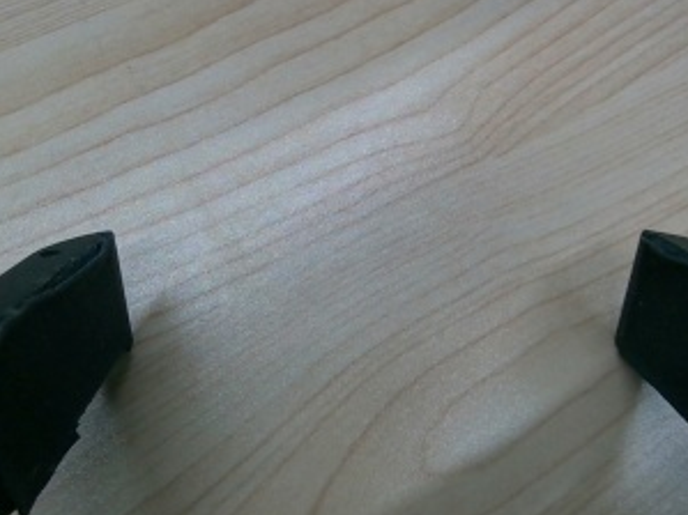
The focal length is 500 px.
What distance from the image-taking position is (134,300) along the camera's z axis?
0.098m

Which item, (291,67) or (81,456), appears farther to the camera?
(291,67)

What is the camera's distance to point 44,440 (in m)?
0.063

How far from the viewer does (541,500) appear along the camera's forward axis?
8.8 cm

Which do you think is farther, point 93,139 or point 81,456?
point 93,139

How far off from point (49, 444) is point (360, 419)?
0.165 feet

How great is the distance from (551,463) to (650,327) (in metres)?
0.031

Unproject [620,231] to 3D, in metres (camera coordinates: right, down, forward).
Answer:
(0.060, -0.006, 0.110)

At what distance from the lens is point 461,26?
5.12 inches

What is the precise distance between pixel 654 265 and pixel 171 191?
92 millimetres

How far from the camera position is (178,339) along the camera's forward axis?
96 millimetres

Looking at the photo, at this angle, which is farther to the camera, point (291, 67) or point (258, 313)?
point (291, 67)

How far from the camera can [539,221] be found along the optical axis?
0.109 m

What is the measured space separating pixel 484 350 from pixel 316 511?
0.043m

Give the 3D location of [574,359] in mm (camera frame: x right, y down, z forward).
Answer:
(45, 20, 98)

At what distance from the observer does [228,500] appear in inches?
3.37

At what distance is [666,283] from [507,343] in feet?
0.101

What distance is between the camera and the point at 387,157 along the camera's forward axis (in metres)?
0.114

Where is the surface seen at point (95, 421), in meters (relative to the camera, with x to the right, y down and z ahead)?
(-0.045, 0.030, 0.089)

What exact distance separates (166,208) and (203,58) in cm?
4.2

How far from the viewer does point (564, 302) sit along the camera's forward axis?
10.3 cm
